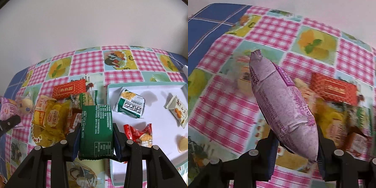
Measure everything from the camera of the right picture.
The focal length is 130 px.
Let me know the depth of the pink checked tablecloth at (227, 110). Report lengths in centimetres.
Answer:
22.5 cm
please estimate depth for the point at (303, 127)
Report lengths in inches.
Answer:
3.1 in
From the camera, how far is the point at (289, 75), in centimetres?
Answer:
27.2 cm
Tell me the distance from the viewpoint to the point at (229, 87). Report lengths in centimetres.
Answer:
24.6 cm
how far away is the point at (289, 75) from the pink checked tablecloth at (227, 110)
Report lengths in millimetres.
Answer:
144 mm
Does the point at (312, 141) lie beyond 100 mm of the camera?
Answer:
No
